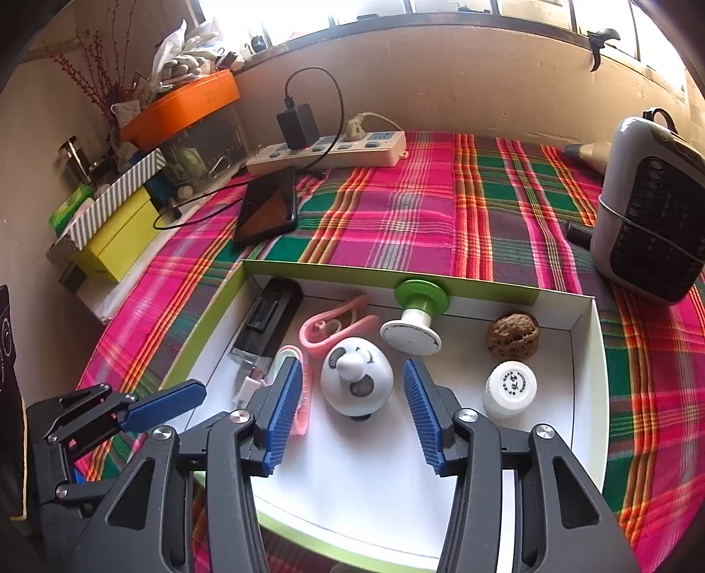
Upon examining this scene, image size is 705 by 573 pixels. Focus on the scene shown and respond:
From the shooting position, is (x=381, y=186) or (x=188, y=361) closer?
(x=188, y=361)

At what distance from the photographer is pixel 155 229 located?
374 mm

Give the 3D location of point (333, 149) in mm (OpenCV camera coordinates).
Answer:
(-23, -198, 329)

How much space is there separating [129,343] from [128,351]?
1.1cm

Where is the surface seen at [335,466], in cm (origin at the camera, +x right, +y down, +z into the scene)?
(-0.8, 9.0, 12.2)

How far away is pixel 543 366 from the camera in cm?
12.5

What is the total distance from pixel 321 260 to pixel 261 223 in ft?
0.314

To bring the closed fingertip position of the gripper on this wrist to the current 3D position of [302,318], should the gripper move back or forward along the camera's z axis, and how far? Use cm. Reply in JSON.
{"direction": "forward", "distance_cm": 5.9}

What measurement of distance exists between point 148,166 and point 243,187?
7.15 inches

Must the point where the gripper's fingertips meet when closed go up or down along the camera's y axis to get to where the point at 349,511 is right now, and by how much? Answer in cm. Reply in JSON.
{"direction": "down", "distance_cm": 7.2}

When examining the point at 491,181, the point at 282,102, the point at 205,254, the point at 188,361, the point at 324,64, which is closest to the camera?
the point at 188,361

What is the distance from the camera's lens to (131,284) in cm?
30.1

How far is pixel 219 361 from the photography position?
0.179 m

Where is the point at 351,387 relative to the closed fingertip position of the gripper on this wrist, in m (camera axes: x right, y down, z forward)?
(-0.001, 0.010, 0.002)

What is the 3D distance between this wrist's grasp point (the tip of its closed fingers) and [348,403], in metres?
0.019

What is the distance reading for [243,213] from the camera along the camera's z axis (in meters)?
0.299

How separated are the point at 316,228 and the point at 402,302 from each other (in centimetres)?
13.6

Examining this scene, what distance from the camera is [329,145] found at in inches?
13.53

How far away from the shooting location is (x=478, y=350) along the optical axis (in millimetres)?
144

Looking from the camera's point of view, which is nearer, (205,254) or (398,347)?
(398,347)

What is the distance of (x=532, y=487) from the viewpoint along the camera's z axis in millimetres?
47

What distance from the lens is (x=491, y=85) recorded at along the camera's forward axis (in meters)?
0.287

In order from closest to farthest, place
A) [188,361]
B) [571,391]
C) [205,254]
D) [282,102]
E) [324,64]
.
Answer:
[571,391] → [188,361] → [205,254] → [324,64] → [282,102]

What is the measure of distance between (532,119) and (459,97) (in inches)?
5.08

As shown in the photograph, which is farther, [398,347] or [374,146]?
[374,146]

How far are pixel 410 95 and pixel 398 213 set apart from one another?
0.958 feet

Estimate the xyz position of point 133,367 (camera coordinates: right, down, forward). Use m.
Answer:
(-0.219, 0.072, 0.200)
